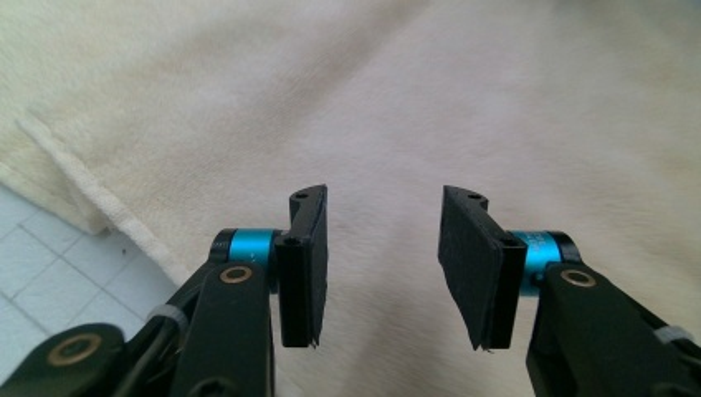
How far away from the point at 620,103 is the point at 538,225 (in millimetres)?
109

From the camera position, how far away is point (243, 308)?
0.200 ft

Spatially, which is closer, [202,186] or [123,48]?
[202,186]

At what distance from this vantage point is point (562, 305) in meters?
0.06

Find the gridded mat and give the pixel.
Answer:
[42, 280]

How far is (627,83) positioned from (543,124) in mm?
74

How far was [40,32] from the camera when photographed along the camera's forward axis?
20.0 cm

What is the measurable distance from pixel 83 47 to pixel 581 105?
0.915ft

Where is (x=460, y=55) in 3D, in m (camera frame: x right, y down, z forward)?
(0.068, -0.087, 0.217)

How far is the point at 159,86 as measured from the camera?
0.602 ft

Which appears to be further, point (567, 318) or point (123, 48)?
point (123, 48)

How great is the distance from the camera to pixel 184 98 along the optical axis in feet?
0.59

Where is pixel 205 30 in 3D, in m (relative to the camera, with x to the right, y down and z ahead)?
(-0.084, -0.098, 0.210)

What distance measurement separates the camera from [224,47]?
7.92 inches

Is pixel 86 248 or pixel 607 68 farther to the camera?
pixel 607 68

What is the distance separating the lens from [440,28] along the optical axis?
0.756ft

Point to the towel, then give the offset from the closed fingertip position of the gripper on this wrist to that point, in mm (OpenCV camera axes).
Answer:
[462,100], offset (52, -60, 84)

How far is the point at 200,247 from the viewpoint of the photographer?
14.1 cm

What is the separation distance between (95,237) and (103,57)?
10.9 centimetres
